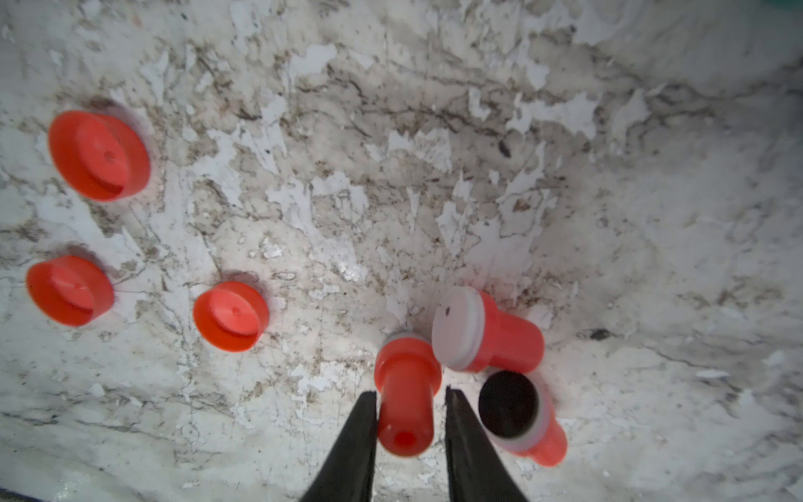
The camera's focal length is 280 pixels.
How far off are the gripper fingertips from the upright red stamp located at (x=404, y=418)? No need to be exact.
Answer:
The gap is 17 millimeters.
